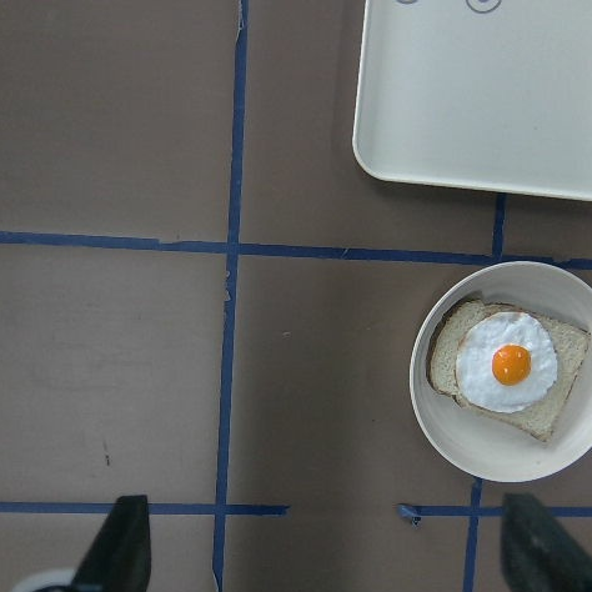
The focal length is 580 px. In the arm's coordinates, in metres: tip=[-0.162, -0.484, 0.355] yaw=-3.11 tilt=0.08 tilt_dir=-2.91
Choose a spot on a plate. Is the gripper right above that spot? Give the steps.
Plate: at (497, 456)
Going straight down, the gripper lands at: (259, 329)
Gap right in the picture ≈ 0.219 m
Gap up in the picture ≈ -0.122 m
Picture right, in the arm's axes = (cos(yaw), sin(yaw)) = (cos(-3.11), sin(-3.11)) = (-1.000, -0.032)
Picture up, in the arm's axes = (-sin(yaw), cos(yaw)) = (0.032, -1.000)
Move = gap right × picture right + gap up × picture up = 0.219 × (-1.000, -0.032) + (-0.122) × (0.032, -1.000) = (-0.223, 0.115) m
Goal = tip + move = (-0.162, -0.484) + (-0.223, 0.115) = (-0.385, -0.369) m
Length of the move = √((-0.223)² + 0.115²) = 0.251 m
Lined up (within 0.02 m)? 0.251 ≥ 0.02, so no
